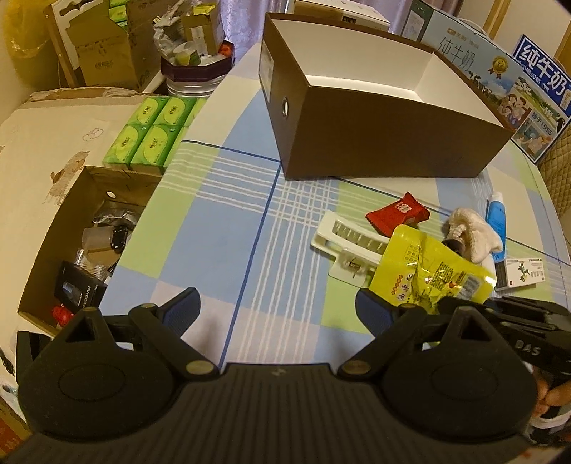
From where this photo was taken, how far away is the white hair clip at pixel [343, 242]?
A: 0.052 m
B: 0.110 m
C: 0.024 m
D: 0.235 m
=> D
how far apart the white hair clip at pixel [343, 242] and the spot at [311, 342]
A: 0.039 m
B: 0.060 m
C: 0.026 m
D: 0.092 m
=> D
the depth at the spot at [269, 79]?
A: 0.611 m
B: 0.322 m
C: 1.158 m
=> B
